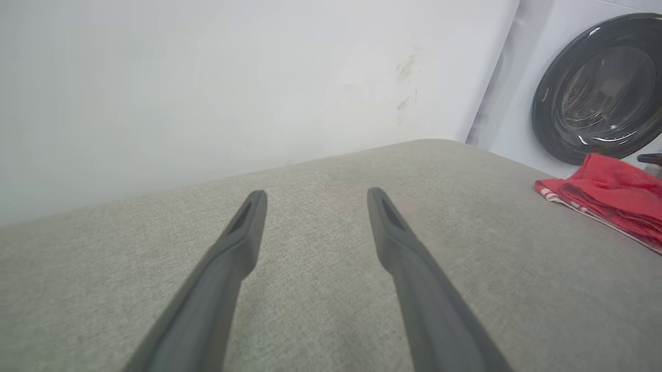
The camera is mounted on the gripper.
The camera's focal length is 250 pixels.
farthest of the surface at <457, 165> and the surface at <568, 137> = surface at <568, 137>
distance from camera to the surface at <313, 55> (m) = 0.48
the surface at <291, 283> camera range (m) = 0.16
